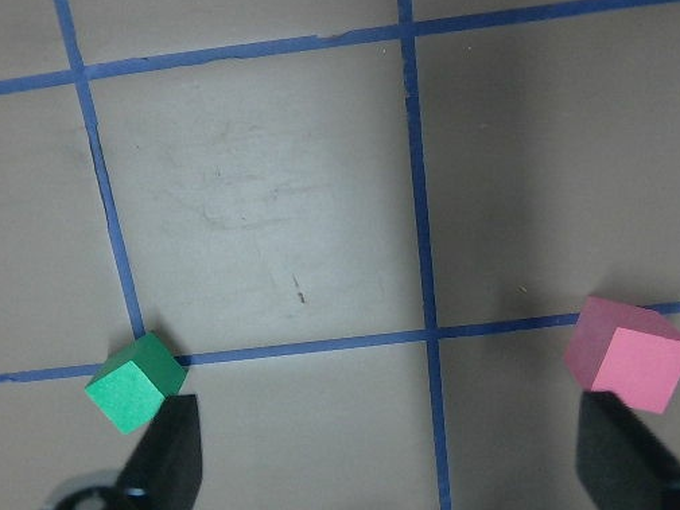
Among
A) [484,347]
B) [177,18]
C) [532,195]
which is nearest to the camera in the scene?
[177,18]

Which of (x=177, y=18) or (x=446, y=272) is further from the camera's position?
(x=446, y=272)

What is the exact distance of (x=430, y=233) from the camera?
1.604 ft

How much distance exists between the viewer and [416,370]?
527 millimetres

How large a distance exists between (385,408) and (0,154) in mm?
366

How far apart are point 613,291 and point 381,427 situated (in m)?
0.22

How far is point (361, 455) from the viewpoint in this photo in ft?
1.82

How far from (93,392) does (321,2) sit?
33.1cm

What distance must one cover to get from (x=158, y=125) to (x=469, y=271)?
0.26 metres

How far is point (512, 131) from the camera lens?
0.46 metres

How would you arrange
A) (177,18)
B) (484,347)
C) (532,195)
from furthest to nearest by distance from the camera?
1. (484,347)
2. (532,195)
3. (177,18)

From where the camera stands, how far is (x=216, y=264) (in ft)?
1.64

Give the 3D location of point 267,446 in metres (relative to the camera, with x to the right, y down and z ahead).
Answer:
(-0.064, 0.167, 0.553)

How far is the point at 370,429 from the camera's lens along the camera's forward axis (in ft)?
1.79

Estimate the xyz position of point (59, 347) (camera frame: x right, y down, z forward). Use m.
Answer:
(-0.233, 0.077, 0.526)

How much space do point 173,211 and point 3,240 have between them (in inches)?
5.43

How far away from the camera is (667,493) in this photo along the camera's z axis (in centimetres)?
10.7

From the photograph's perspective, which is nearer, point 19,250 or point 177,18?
point 177,18

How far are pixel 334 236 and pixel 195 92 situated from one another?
0.15 meters

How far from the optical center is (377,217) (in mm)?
486

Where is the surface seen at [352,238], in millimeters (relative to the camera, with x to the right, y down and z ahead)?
(9, -13, 491)

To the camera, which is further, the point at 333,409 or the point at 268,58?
the point at 333,409

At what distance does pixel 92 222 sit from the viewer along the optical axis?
0.49 metres
